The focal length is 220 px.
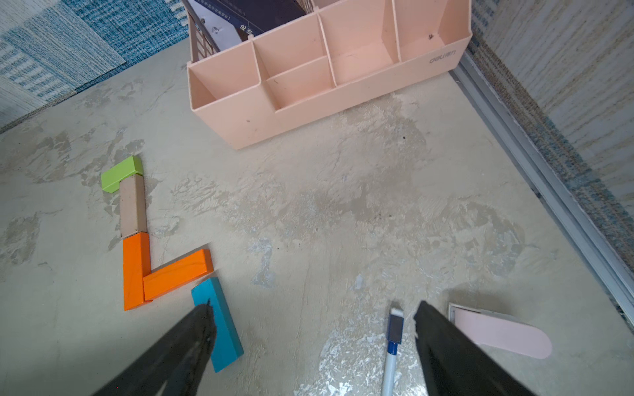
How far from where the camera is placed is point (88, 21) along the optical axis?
410mm

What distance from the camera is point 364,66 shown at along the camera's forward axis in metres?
0.294

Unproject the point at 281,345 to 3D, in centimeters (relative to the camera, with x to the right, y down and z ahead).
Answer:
(-3.6, 15.5, 24.8)

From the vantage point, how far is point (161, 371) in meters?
0.066

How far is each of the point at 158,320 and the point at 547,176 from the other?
1.719ft

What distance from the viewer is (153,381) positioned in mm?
63

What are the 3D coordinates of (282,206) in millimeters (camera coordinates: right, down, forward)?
(-41, 12, 295)

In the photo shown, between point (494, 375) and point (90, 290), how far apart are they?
456mm

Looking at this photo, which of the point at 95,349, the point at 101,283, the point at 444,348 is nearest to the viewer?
the point at 444,348

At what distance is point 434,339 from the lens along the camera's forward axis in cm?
8.3

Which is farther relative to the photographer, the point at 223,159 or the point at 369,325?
the point at 223,159

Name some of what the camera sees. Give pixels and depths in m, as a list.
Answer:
- small pink case [500,331]: 0.186 m

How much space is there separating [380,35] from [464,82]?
0.439 ft

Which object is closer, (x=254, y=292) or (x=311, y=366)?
(x=311, y=366)

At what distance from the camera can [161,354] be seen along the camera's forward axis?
68mm

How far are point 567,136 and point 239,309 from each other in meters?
0.430

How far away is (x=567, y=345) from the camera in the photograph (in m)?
0.202

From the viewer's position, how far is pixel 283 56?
281 millimetres
